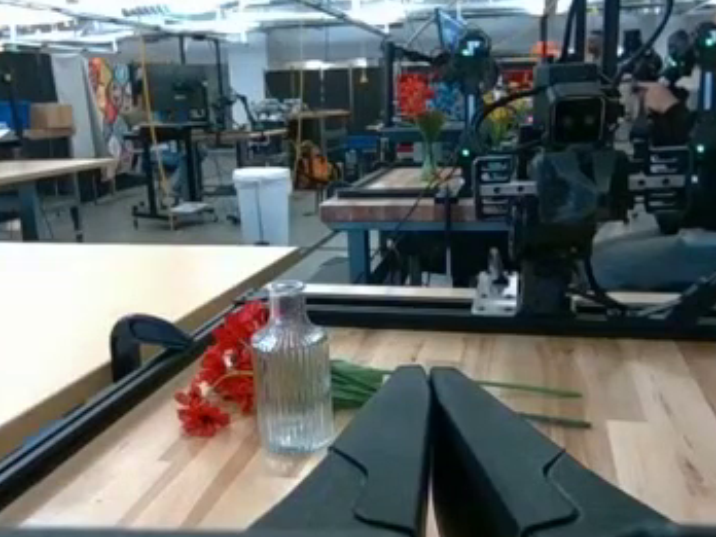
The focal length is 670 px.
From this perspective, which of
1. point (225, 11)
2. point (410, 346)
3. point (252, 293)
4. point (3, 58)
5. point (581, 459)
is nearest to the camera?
point (581, 459)

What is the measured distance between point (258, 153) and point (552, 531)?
5782 millimetres

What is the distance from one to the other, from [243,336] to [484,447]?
0.520m

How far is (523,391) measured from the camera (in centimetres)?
59.3

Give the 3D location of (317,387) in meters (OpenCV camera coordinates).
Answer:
(-0.029, 0.087, 0.482)

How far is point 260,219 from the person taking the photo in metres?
5.114

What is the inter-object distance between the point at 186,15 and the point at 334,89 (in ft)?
4.299

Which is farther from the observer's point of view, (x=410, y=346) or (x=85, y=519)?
(x=410, y=346)

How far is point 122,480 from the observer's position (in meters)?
0.480

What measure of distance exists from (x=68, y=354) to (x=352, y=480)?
75.8cm

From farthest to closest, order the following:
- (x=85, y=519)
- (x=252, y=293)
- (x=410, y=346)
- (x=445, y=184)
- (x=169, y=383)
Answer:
(x=445, y=184) > (x=252, y=293) > (x=410, y=346) > (x=169, y=383) > (x=85, y=519)

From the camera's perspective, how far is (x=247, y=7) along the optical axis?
542.4cm

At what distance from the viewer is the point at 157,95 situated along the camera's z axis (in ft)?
17.616

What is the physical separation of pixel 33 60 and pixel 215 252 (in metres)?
4.189

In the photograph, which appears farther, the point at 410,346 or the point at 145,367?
the point at 410,346

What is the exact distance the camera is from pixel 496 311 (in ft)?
2.495

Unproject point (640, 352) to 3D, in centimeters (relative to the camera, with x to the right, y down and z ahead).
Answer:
(28.8, 8.6, 66.7)

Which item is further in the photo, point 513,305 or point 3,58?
point 3,58

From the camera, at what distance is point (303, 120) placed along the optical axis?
559.5 cm

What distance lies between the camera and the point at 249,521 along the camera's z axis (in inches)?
16.72

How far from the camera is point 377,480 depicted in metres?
0.067

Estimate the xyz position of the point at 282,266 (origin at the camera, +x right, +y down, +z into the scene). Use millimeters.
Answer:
(-131, -3, 1179)

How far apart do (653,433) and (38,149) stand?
4.811 meters
